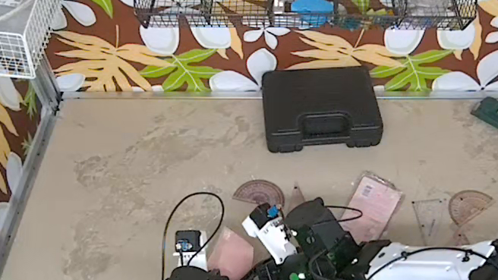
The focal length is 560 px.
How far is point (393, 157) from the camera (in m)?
1.137
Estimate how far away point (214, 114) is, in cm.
120.4
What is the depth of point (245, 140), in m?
1.157
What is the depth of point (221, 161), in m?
1.124
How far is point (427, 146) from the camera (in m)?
1.144
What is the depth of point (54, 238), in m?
1.010
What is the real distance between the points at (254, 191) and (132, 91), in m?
0.413
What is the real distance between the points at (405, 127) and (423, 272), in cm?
60.2
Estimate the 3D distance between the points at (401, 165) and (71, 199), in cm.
64.4
